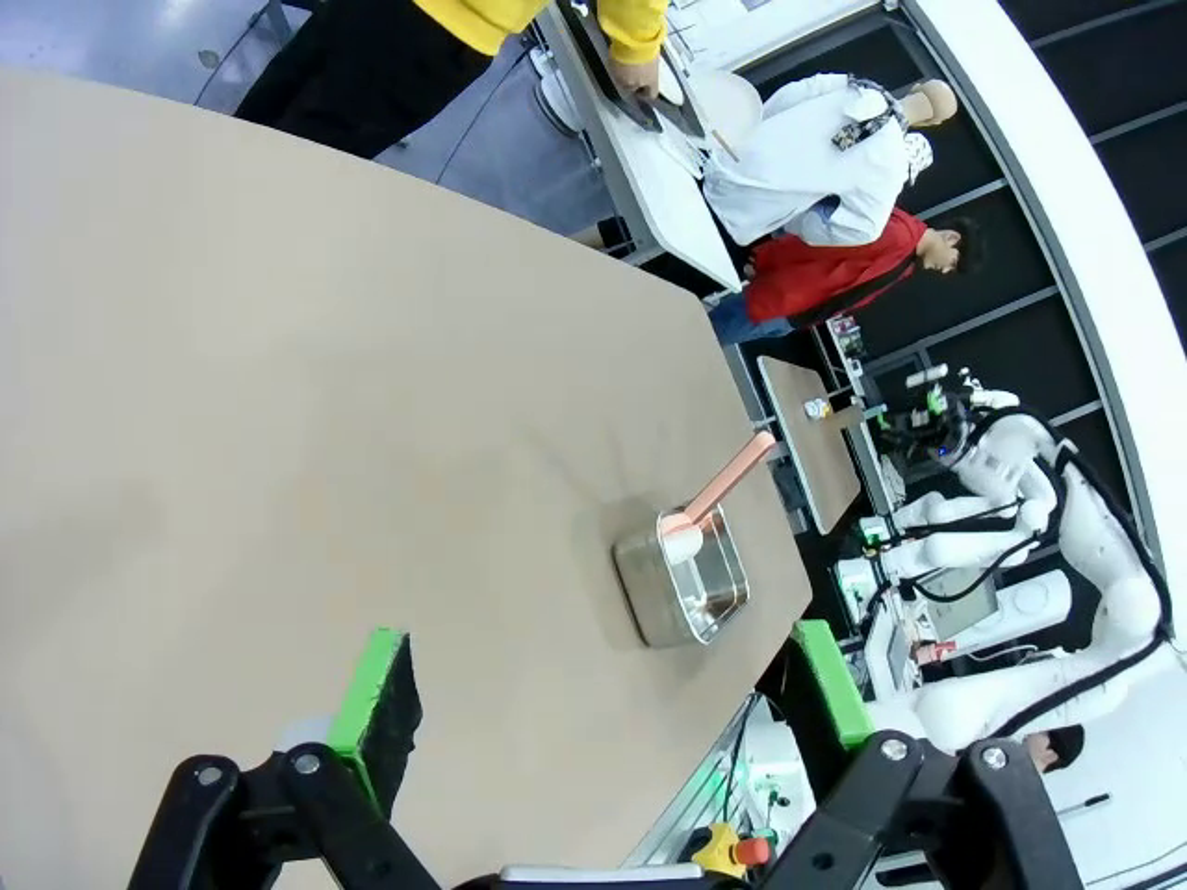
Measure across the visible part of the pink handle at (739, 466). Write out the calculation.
Actual size ≈ 11.0 cm
Edge pixels: (688, 519), (771, 434)
Size in pixels = √((771 - 688)² + (519 - 434)²) = 119 px
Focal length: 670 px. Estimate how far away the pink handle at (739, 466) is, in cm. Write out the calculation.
Distance = focal length · actual size / size in pixels = 670 · 11.0 / 119 = 61.9 cm
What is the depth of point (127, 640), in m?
0.232
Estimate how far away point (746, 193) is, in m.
1.866
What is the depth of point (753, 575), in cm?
91.3
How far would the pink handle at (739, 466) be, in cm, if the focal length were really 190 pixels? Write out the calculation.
Distance = focal length · actual size / size in pixels = 190 · 11.0 / 119 = 17.6 cm
